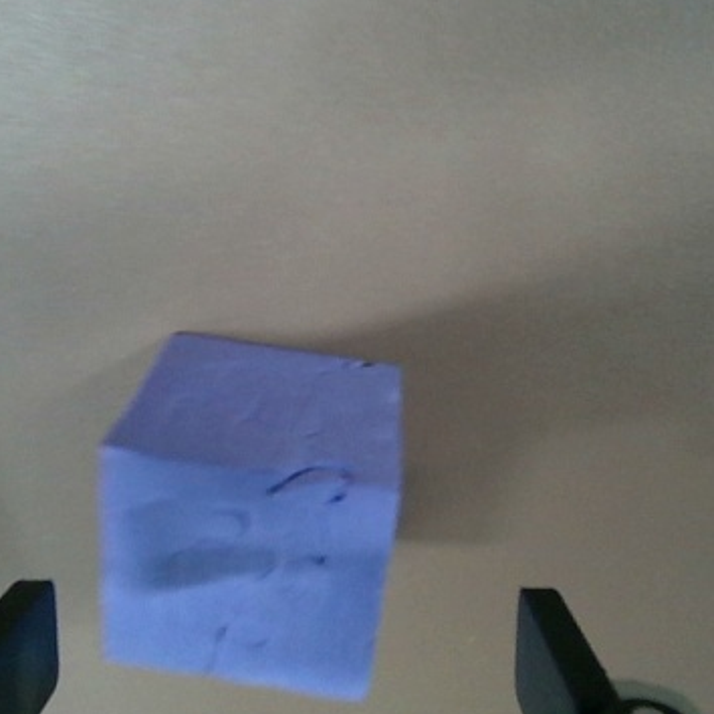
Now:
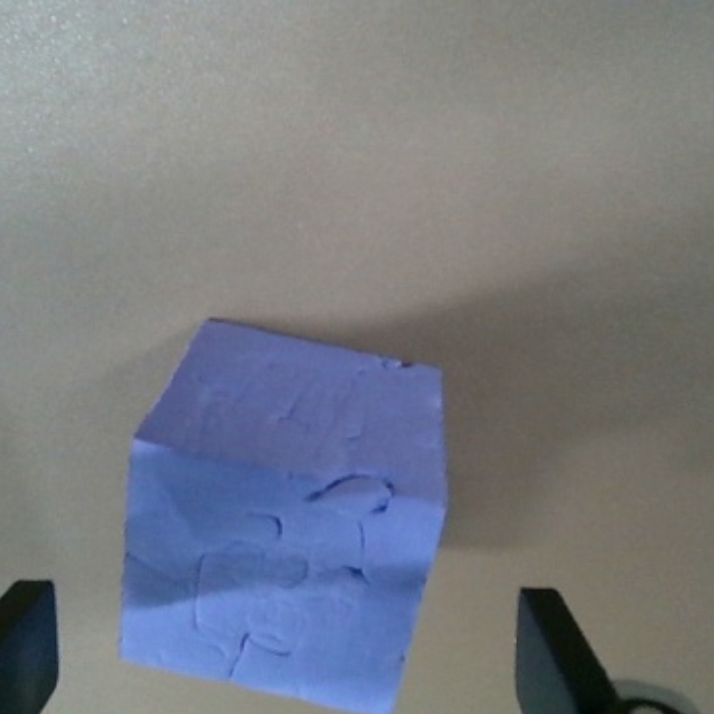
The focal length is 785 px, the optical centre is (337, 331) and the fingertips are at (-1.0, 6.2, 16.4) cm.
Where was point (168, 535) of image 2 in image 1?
[139, 535]
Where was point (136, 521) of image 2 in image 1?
[108, 522]
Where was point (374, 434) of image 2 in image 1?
[332, 429]
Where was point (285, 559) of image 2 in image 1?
[253, 553]
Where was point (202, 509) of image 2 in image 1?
[171, 508]
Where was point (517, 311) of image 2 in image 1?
[476, 314]
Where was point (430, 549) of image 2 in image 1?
[387, 534]
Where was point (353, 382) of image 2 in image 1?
[315, 383]
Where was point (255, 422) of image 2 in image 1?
[219, 424]
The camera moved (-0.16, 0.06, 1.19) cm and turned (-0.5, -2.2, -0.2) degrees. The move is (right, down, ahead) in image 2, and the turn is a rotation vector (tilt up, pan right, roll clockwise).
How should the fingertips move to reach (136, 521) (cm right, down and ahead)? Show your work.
Same point in image 1: (108, 522)
Lens distortion: small
Corrected for the turn = (108, 522) rotated by (0.5, 2.2, 0.2) degrees = (140, 512)
Disparity in y = 512 − 521 = -9 px, too small to triangulate
Depth ≈ 15.2 cm
Right of the camera = (x − centre x) × depth ÷ focal length = (136 − 337) × 15.2 ÷ 785 = -3.9 cm
Down from the camera = (y − centre y) × depth ÷ focal length = (521 − 331) × 15.2 ÷ 785 = 3.7 cm
Offset = (right, down, depth) − fingertips = (-3.9, 3.7, 15.2) − (-1.0, 6.2, 16.4) = (-2.9, -2.5, -1.2) cm
Would the fingertips close on that exact spot? no
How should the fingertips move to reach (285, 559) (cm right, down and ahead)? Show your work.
Same point in image 1: (253, 553)
Lens distortion: small
Corrected for the turn = (253, 553) rotated by (0.5, 2.2, 0.2) degrees = (283, 545)
Disparity in y = 545 − 559 = -14 px
Pixels from centre = 545 − 331 = 214 px
Depth = (focal length × move down − pixels from centre × move ahead) ÷ disparity = (785 × 0.06 − 214 × 1.19) ÷ (-14) = (47.1 − 254.66) ÷ (-14) = -207.56 ÷ (-14) = 14.8 cm
Right of the camera = (x − centre x) × depth ÷ focal length = (285 − 337) × 14.8 ÷ 785 = -1.0 cm
Down from the camera = (y − centre y) × depth ÷ focal length = (559 − 331) × 14.8 ÷ 785 = 4.3 cm
Offset = (right, down, depth) − fingertips = (-1.0, 4.3, 14.8) − (-1.0, 6.2, 16.4) = (0.0, -1.9, -1.6) cm
Would the fingertips close on that exact spot? no
